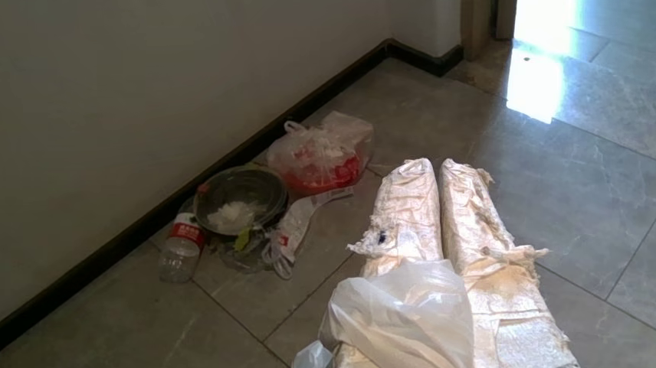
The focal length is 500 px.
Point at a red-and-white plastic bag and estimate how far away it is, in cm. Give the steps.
Pixel: (320, 154)
Edge pixels: (269, 165), (371, 142)
Size in pixels = √((371 − 269)² + (165 − 142)²) = 105 px
Actual size ≈ 21.9 cm
Depth = focal length × actual size ÷ size in pixels = 500 × 21.9 ÷ 105 = 104.3 cm
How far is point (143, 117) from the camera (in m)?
0.896
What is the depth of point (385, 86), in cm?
129.0
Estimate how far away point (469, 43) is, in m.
1.315
